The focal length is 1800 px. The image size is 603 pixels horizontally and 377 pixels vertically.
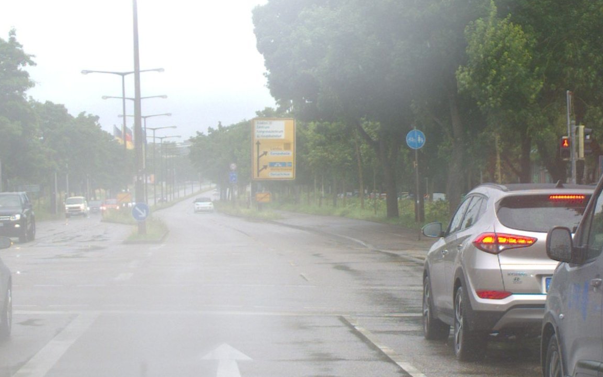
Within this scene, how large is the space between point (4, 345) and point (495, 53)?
135 ft

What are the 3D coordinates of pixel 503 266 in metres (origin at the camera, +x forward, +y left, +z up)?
(15.81, -1.77, -0.68)

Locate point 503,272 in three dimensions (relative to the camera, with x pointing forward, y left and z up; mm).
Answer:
(15833, -1773, -730)

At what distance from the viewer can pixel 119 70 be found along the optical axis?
5727 cm

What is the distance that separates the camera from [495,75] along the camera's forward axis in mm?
56286

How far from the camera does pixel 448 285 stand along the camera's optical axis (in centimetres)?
1876

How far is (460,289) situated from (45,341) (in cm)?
483

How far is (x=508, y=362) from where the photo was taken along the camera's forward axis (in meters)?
15.8

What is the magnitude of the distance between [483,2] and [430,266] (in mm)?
46755

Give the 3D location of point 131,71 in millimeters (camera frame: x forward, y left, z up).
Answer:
(57406, 5431, 3725)

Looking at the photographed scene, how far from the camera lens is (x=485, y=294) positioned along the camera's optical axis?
15885 mm

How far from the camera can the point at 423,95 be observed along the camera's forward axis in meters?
74.1

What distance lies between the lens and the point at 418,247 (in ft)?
51.8

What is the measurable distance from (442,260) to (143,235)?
40.5 m

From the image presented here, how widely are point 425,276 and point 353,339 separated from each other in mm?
3246

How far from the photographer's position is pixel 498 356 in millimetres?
15813

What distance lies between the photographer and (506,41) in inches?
2201
